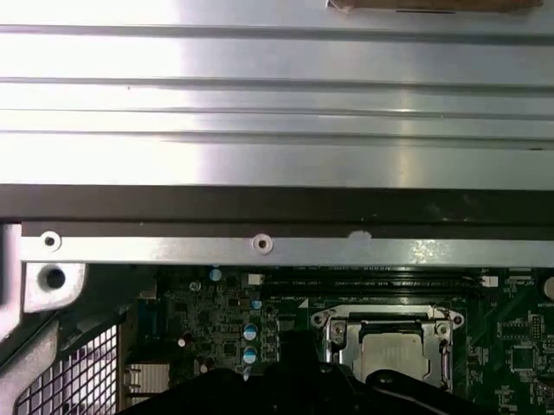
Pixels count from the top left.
The picture puts the socket bracket seen at (395, 356) at a depth of 8.6 inches.
The picture puts the spot at (492, 281) at a depth of 8.3 inches.
The range from the camera to the spot at (423, 135) is 9.9 inches.
